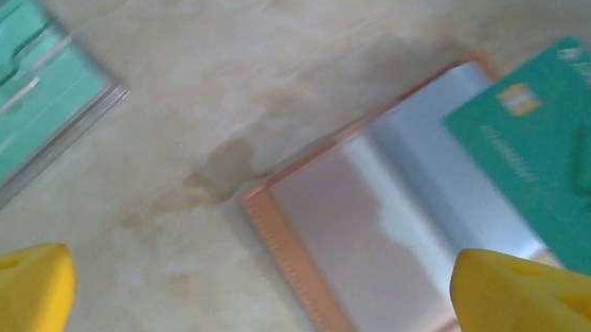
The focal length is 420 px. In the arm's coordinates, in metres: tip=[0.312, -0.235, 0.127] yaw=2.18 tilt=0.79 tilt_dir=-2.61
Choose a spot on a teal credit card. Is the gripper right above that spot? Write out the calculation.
Teal credit card: pixel (534, 128)
Where the gripper would land: (245, 264)
Offset right in the picture ≈ 0.103 m
Offset up in the picture ≈ 0.049 m
Picture right, in the arm's axes = (cos(yaw), sin(yaw)) = (cos(2.18), sin(2.18)) = (-0.572, 0.820)
Picture up, in the arm's axes = (-sin(yaw), cos(yaw)) = (-0.820, -0.572)
Move = offset right * picture right + offset up * picture up = 0.103 * (-0.572, 0.820) + 0.049 * (-0.820, -0.572) = (-0.099, 0.056) m
Goal = tip + move = (0.312, -0.235) + (-0.099, 0.056) = (0.213, -0.179) m
Distance to move = sqrt((-0.099)^2 + 0.056^2) = 0.114 m
Lined up (within 0.02 m)? 0.114 >= 0.02, so no
